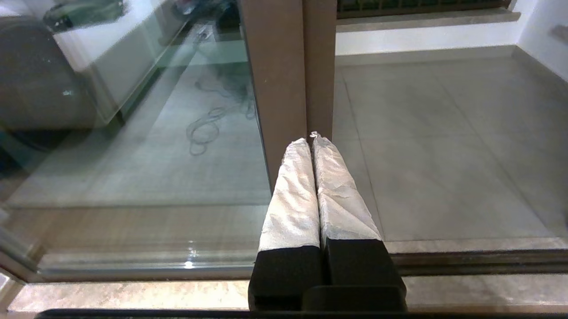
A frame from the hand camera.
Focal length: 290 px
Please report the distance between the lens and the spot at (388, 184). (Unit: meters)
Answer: Roughly 1.337 meters
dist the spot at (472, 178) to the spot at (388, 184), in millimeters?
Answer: Roughly 382 millimeters
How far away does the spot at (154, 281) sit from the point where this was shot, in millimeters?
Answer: Roughly 1127 millimeters
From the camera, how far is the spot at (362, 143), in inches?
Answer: Roughly 59.9 inches
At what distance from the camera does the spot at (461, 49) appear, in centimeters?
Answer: Roughly 194.8 centimeters
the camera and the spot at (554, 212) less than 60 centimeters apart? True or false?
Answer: False
